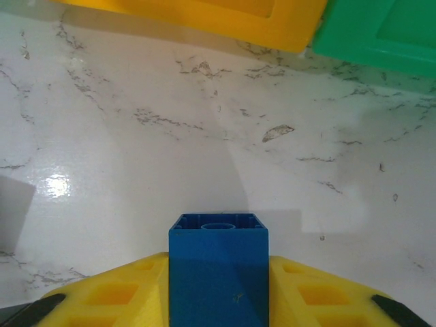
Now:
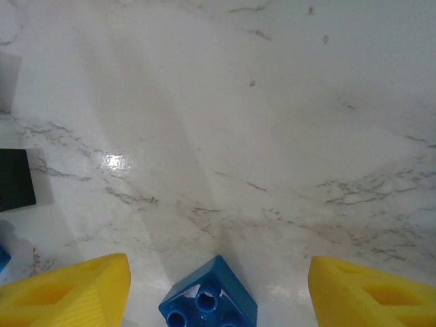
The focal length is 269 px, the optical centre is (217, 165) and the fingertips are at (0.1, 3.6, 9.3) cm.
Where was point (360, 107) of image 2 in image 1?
[427, 266]
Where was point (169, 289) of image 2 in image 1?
out of view
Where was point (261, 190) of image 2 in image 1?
out of view
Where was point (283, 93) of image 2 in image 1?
[353, 250]
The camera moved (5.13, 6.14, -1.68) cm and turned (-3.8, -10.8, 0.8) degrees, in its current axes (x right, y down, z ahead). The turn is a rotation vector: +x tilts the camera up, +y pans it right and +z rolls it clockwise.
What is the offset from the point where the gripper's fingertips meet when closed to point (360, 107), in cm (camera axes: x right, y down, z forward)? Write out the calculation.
Same point in image 1: (427, 266)
Lens distortion: small
Corrected for the turn = (427, 266) rotated by (3.8, 10.8, -0.8) degrees = (518, 260)
Parallax in x = 518 − 360 = 158 px
Pixels from centre = 518 − 217 = 301 px
Depth = (focal length × move right − pixels from centre × move ahead) ÷ parallax = (269 × 5.13 − 301 × (-1.68)) ÷ 158 = (1379.97 − (-505.68)) ÷ 158 = 1885.65 ÷ 158 = 11.9 cm
Right of the camera = (x − centre x) × depth ÷ focal length = (360 − 217) × 11.9 ÷ 269 = 6.3 cm
Down from the camera = (y − centre y) × depth ÷ focal length = (107 − 165) × 11.9 ÷ 269 = -2.6 cm
Offset = (right, down, depth) − fingertips = (6.3, -2.6, 11.9) − (0.1, 3.6, 9.3) = (6.2, -6.2, 2.6) cm
Between the fingers? no
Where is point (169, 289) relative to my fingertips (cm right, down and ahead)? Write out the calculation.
Same point in image 1: out of view, so can't triangulate
Depth by eye ≈ 13.6 cm
Right of the camera = (x − centre x) × depth ÷ focal length = (169 − 217) × 13.6 ÷ 269 = -2.4 cm
Down from the camera = (y − centre y) × depth ÷ focal length = (289 − 165) × 13.6 ÷ 269 = 6.3 cm
Offset = (right, down, depth) − fingertips = (-2.4, 6.3, 13.6) − (0.1, 3.6, 9.3) = (-2.5, 2.7, 4.3) cm
Between the fingers? no
